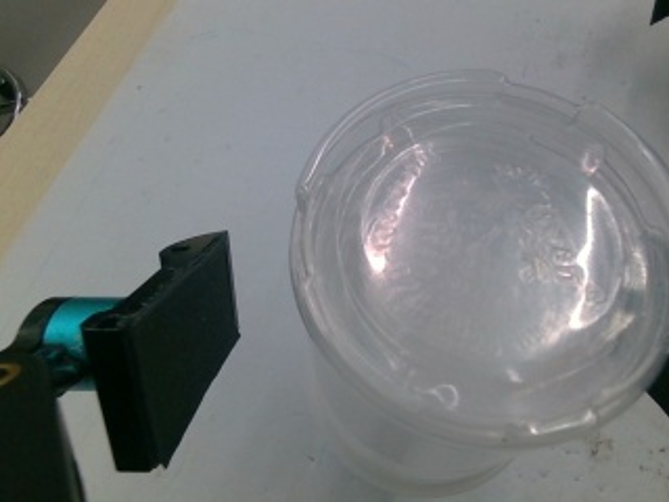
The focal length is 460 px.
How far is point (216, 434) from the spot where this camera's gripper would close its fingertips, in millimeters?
154

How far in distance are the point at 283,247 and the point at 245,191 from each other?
4.5 centimetres

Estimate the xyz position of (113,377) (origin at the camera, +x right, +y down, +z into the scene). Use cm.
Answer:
(-3.2, 1.9, 7.0)

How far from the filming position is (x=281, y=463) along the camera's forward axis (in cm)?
21.3

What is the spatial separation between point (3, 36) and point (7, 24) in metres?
0.05

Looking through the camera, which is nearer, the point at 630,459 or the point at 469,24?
the point at 630,459

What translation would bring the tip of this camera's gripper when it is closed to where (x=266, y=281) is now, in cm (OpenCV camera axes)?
(-5.7, 0.9, 14.0)

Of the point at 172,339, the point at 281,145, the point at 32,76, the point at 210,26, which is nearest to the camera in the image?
the point at 172,339

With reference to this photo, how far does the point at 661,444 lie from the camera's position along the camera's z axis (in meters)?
0.20

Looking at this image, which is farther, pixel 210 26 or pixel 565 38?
pixel 210 26

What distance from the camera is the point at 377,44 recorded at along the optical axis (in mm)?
322

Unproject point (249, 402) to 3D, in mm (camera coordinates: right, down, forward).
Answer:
(-41, 74, 225)

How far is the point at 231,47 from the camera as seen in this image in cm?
33.0

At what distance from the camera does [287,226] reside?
265mm

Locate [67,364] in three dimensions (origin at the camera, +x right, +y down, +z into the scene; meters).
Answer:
(-0.041, 0.018, 0.075)

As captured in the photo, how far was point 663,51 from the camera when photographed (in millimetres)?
303

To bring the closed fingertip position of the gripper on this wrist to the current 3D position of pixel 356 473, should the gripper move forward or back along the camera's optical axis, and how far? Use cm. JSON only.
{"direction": "forward", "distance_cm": 9.6}

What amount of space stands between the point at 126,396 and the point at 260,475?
16.3 centimetres

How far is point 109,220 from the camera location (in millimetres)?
276

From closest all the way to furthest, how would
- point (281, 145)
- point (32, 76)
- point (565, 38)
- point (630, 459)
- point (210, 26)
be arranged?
1. point (630, 459)
2. point (281, 145)
3. point (565, 38)
4. point (210, 26)
5. point (32, 76)

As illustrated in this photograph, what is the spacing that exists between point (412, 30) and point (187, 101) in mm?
167

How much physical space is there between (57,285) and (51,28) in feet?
4.51

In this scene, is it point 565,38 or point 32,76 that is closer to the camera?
point 565,38

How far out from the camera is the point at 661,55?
302 millimetres

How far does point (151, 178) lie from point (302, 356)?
0.479ft

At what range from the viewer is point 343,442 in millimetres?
214

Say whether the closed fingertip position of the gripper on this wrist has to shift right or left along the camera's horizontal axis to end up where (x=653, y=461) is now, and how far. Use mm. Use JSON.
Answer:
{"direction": "right", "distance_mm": 128}
